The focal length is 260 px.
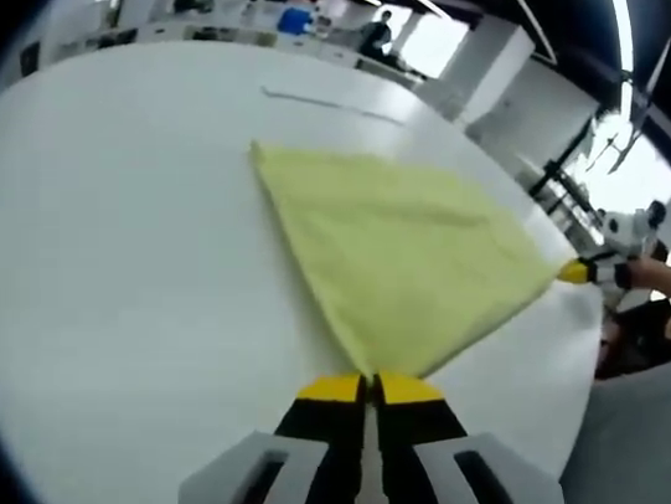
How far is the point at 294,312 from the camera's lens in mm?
136

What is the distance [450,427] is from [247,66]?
0.62 meters

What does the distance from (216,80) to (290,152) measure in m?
0.26

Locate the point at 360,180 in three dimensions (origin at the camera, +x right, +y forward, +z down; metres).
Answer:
(0.022, 0.237, -0.066)

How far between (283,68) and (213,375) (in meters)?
0.62

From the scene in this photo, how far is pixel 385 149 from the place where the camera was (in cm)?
33.8

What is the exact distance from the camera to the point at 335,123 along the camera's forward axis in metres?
0.34

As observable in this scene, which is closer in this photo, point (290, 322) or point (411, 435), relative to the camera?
point (411, 435)

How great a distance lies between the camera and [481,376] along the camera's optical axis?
14.5cm

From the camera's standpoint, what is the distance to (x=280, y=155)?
22.4 centimetres

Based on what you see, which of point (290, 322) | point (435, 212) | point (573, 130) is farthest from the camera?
point (573, 130)

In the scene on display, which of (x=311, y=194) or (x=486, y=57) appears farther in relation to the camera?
(x=486, y=57)

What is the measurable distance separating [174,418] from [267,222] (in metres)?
0.13

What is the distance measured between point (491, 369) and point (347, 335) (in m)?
0.12

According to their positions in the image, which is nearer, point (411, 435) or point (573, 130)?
point (411, 435)

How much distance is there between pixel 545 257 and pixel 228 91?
56.9 centimetres

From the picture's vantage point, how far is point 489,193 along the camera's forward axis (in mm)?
420

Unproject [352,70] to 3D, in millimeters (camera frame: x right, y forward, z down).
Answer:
(45, 852, -711)

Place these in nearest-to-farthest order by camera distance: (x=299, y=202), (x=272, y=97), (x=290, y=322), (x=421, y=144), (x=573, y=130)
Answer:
(x=290, y=322), (x=299, y=202), (x=272, y=97), (x=421, y=144), (x=573, y=130)

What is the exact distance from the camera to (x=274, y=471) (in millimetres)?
50

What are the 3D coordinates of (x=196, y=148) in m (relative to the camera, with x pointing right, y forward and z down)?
(-0.124, 0.196, -0.090)

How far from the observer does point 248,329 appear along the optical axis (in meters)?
0.12

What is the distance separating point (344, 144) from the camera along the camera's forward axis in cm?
29.9
